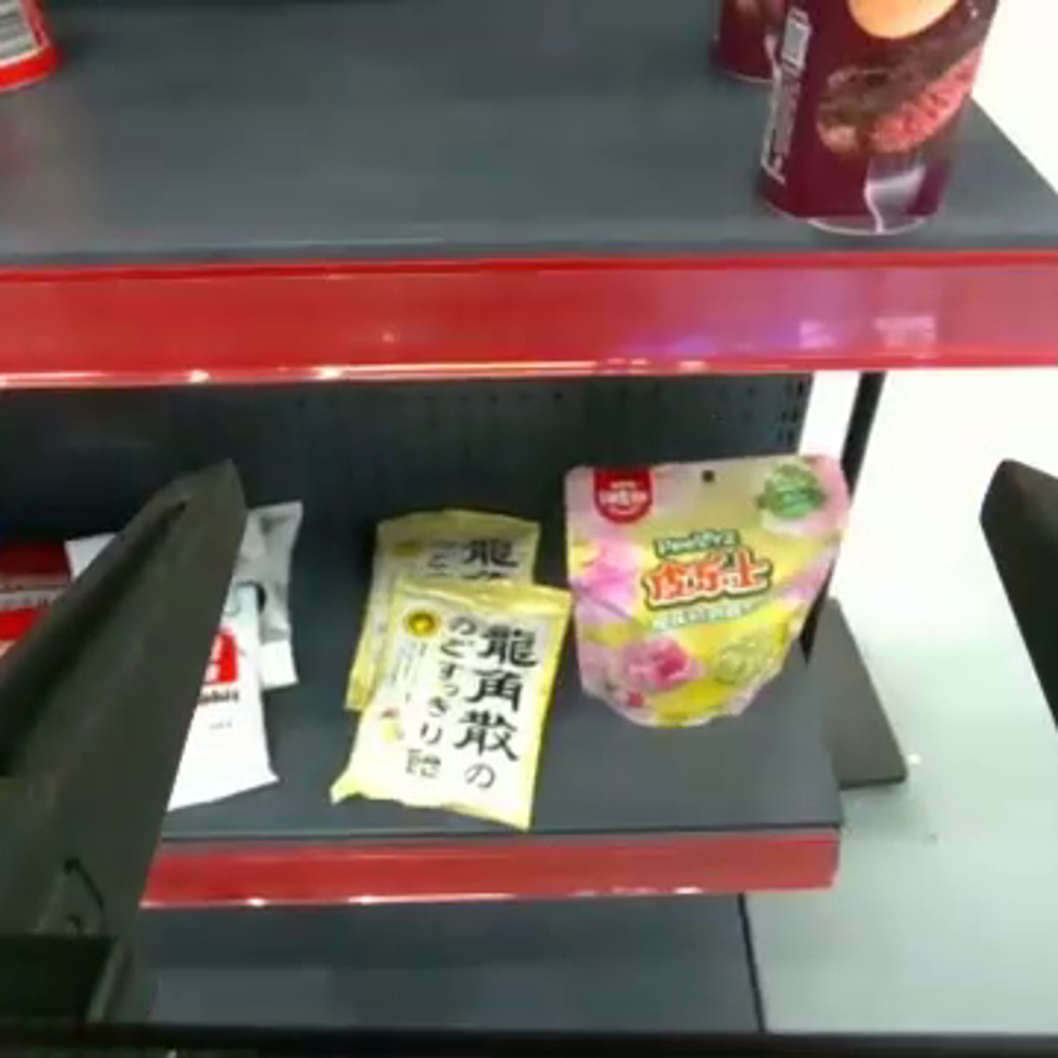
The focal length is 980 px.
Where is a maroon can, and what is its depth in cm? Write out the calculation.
Pixel: (865, 107)
Opposite edges: (772, 95), (956, 122)
Size in the image = √((956 - 772)² + (122 - 95)²) = 186 px
Actual size ≈ 5.7 cm
Distance = focal length · actual size / size in the image = 980 · 5.7 / 186 = 30.0 cm
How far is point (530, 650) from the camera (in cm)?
70.7
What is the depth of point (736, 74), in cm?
44.0
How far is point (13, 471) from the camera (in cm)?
79.1
